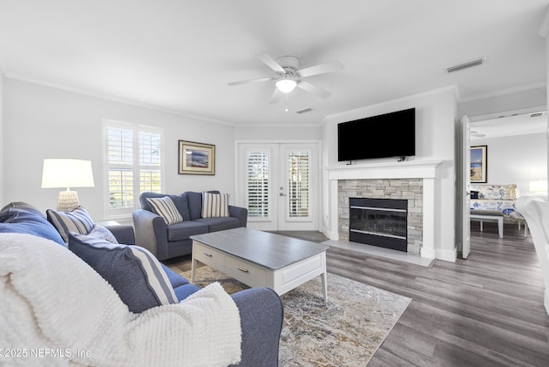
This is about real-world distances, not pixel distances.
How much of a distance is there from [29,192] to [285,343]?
11.7ft

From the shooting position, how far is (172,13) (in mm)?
1812

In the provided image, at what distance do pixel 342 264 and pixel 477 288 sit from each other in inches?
53.2

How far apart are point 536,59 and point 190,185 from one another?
16.3 ft

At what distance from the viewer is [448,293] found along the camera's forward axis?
7.56 ft

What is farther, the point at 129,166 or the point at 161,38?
the point at 129,166

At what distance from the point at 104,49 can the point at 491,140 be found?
27.8 ft

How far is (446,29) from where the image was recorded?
6.52 ft

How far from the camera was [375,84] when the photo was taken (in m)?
3.12

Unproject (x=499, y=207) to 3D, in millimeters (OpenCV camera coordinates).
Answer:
(4785, 517, 5030)

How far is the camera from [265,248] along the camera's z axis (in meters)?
2.11

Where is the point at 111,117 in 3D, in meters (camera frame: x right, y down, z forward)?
(-2.46, -1.00, 3.57)

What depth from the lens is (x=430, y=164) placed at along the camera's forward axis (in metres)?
3.28

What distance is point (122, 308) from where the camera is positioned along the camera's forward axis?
760 mm

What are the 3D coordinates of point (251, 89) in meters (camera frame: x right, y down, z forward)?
(-0.31, -1.29, 3.24)

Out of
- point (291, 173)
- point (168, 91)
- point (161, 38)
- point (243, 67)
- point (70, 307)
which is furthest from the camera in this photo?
point (291, 173)

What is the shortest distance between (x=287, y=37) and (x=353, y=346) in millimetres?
2458

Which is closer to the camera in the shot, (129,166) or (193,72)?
(193,72)

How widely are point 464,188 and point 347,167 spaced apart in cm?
164

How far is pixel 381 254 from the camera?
3472 millimetres

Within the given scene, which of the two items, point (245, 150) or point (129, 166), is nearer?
point (129, 166)

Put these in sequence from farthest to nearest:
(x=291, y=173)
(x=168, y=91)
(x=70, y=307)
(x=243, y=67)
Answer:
(x=291, y=173), (x=168, y=91), (x=243, y=67), (x=70, y=307)

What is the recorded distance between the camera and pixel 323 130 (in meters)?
4.98
